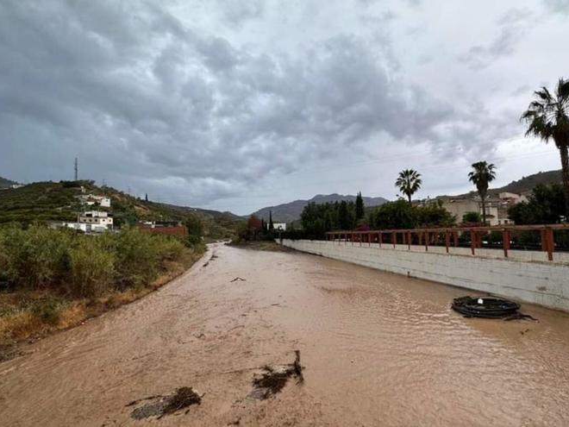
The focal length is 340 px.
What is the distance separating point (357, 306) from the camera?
37.5ft

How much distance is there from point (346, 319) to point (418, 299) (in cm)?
378

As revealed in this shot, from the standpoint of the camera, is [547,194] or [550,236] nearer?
[550,236]

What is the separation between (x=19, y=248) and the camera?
34.9ft

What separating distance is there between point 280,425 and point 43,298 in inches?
359

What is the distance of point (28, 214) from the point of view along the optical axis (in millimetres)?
57097

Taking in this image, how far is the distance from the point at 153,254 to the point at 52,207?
199ft

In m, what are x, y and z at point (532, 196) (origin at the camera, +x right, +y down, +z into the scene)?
(17.01, -1.16, 22.39)

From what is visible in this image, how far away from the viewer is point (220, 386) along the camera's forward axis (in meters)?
5.29

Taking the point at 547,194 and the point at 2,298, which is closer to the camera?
the point at 2,298

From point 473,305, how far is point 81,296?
1213cm

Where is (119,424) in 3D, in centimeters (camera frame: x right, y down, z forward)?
(-201, 260, 437)

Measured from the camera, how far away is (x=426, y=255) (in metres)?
15.9

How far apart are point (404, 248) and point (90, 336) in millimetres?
16779

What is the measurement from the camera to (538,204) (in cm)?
2059

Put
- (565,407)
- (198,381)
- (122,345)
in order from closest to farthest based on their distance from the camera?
1. (565,407)
2. (198,381)
3. (122,345)

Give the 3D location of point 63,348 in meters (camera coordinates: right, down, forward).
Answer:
(-4.80, 2.94, 7.86)

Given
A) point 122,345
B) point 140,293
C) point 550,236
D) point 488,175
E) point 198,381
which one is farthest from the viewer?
point 488,175

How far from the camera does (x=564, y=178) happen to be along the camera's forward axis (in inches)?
638

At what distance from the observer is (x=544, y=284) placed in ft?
29.6

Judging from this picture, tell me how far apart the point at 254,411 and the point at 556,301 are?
8.65 m

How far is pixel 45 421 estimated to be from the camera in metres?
4.63

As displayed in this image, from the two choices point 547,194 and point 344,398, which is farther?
point 547,194
